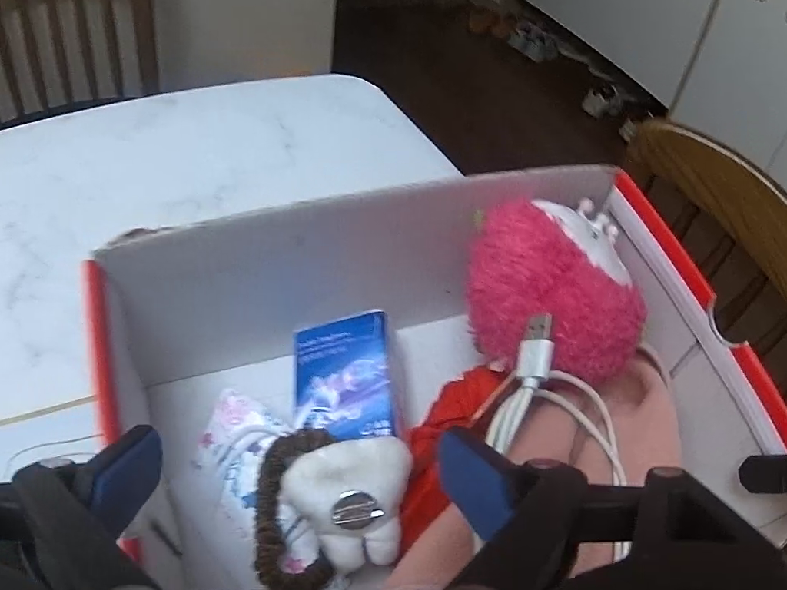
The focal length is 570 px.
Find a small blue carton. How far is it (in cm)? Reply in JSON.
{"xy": [344, 390], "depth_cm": 26.8}
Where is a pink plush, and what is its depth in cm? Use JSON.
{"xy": [528, 269], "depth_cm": 22.7}
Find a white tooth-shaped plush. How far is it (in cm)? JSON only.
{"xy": [344, 488], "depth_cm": 21.5}
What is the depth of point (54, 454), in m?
0.280
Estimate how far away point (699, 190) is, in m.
0.482
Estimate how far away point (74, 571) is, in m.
0.063
